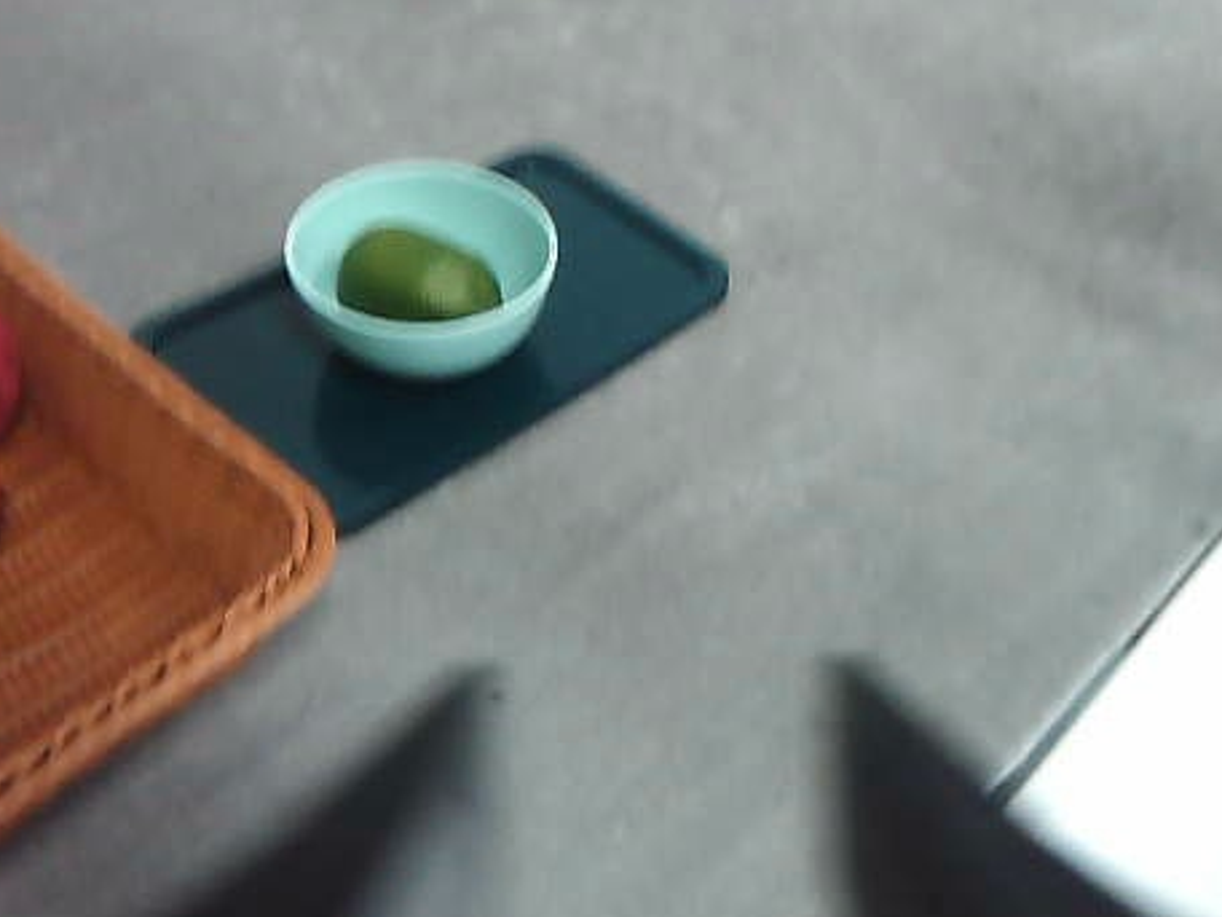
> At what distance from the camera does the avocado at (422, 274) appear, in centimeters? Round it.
55
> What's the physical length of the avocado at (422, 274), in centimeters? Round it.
7
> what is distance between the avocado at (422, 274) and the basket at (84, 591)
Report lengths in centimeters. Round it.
19
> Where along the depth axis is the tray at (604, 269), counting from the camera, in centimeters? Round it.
64
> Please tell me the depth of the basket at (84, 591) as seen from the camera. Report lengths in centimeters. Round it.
47
